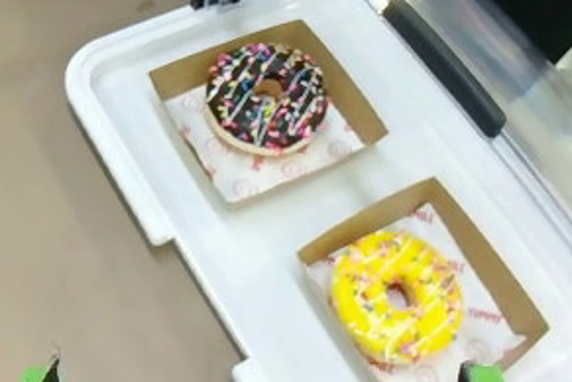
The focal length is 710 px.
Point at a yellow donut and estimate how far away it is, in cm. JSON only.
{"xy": [394, 335], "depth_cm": 44.2}
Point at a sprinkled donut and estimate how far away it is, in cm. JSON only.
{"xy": [264, 91], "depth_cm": 52.9}
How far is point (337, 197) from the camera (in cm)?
52.6
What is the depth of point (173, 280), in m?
0.487
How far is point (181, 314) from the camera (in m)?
0.475
